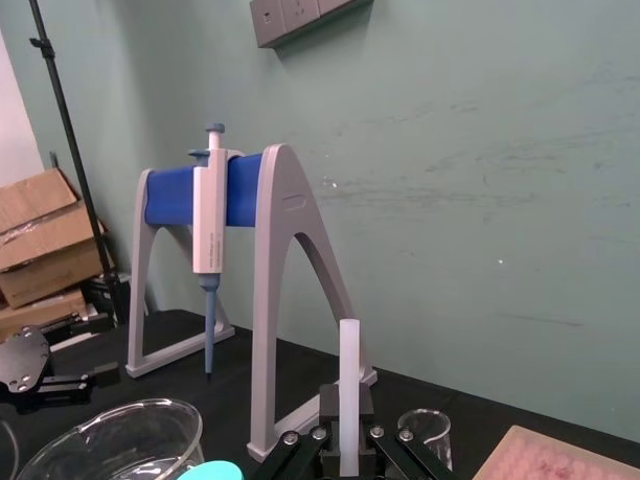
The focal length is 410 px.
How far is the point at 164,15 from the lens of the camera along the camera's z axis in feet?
3.499

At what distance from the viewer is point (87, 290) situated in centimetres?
166.6

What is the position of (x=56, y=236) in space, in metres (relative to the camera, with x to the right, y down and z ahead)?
(-0.999, -0.012, 1.552)

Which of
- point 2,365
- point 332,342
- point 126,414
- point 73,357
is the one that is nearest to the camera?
point 126,414

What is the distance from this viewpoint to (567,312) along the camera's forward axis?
58.1 cm

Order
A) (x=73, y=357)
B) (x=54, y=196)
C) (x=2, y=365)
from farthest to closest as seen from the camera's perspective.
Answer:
(x=54, y=196)
(x=73, y=357)
(x=2, y=365)

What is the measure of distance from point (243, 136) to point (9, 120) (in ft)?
6.082

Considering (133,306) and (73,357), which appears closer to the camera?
(133,306)

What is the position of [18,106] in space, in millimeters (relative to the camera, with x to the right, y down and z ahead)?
(-1566, -695, 2130)

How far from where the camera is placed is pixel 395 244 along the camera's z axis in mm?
752

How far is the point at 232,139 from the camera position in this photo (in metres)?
1.002

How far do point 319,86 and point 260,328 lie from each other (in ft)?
1.844

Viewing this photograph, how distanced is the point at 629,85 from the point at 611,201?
136mm

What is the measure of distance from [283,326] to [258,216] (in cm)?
72.2

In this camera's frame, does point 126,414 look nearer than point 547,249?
Yes

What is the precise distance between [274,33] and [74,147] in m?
0.632

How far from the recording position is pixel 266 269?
1.174ft

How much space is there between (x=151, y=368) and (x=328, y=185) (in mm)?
464

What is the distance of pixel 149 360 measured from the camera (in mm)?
569

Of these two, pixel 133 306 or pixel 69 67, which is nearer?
pixel 133 306

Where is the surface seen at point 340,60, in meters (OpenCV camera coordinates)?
(0.036, -0.320, 0.736)

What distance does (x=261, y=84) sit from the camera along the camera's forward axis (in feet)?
2.904

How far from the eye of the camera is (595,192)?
522 mm
